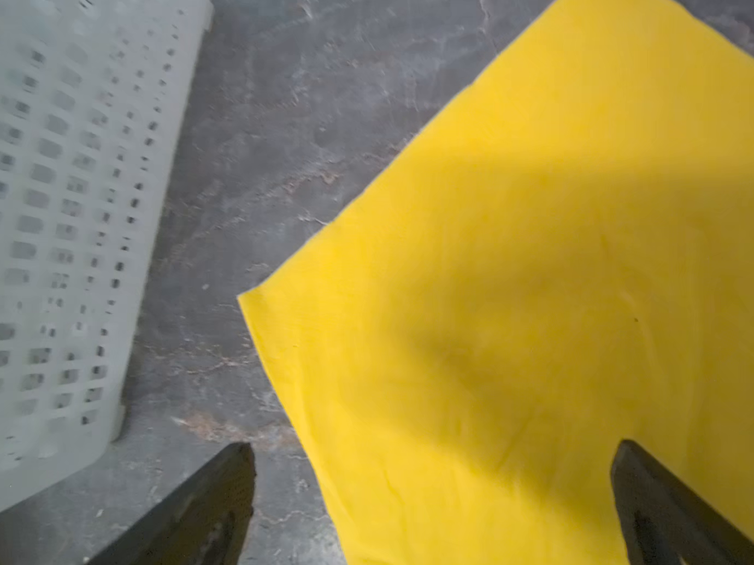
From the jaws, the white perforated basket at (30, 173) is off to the left as seen in the photo.
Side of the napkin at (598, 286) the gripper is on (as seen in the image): left
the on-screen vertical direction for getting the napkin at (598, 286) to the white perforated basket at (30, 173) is up
